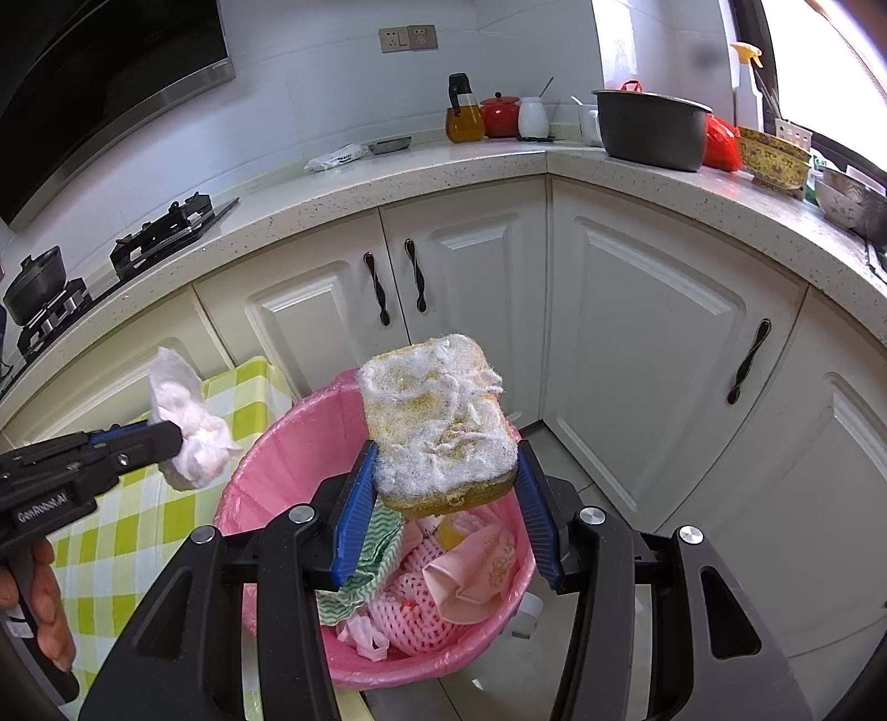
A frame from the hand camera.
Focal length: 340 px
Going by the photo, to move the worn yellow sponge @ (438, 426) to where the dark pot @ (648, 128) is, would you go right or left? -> right
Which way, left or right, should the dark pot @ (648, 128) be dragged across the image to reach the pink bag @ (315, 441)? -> left
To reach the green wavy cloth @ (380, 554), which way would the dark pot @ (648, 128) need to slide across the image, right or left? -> left
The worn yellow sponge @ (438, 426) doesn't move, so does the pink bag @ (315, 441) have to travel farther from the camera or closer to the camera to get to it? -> closer
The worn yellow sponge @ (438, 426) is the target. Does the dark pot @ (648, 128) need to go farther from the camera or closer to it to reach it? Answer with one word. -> closer
